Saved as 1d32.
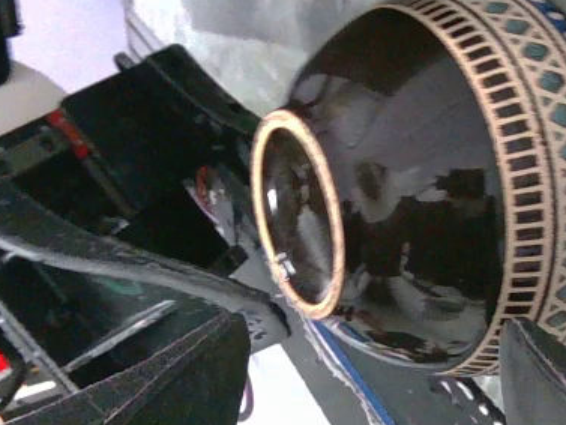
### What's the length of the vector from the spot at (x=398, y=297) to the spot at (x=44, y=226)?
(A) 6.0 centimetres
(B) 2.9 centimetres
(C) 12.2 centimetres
C

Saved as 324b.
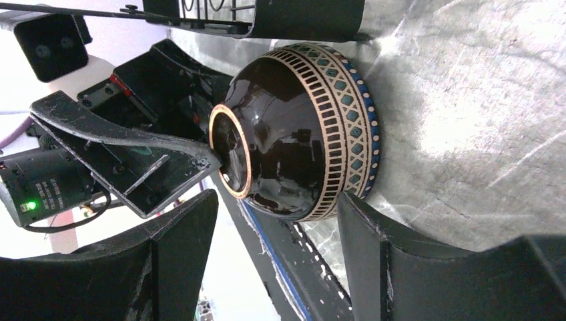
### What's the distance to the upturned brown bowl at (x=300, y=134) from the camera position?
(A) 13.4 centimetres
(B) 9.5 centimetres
A

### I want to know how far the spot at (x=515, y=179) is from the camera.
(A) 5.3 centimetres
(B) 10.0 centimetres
B

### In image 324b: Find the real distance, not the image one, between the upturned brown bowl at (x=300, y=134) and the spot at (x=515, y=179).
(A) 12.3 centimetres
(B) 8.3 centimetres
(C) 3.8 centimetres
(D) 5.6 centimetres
B

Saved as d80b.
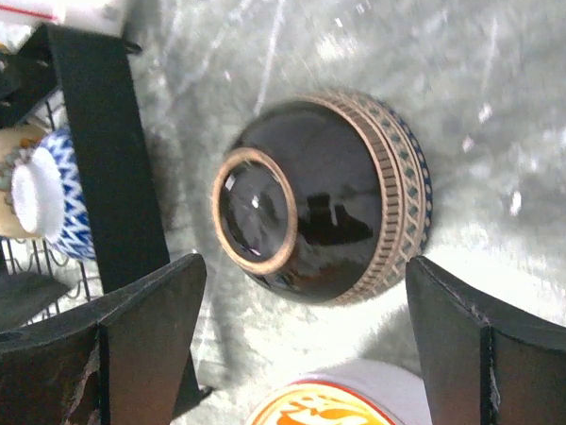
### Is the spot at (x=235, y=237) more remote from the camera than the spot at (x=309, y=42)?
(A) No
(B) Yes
A

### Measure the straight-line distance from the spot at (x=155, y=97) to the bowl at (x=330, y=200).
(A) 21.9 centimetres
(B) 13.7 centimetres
A

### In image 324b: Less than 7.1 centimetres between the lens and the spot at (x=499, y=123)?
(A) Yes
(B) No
B

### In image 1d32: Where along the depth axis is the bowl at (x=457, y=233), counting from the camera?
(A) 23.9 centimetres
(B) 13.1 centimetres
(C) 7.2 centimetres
B

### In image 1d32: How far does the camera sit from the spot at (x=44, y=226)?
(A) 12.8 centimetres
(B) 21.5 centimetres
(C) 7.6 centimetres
B

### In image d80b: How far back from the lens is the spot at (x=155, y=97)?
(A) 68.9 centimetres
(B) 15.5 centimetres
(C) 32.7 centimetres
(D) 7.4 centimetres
C

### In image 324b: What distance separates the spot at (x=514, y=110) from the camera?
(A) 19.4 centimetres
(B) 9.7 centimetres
B

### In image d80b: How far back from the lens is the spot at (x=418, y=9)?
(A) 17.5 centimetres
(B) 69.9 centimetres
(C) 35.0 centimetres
A

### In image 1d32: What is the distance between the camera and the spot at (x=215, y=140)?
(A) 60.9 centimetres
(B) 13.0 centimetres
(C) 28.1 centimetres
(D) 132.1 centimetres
C

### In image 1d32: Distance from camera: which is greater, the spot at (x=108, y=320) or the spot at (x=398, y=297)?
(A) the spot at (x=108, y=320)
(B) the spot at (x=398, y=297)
A

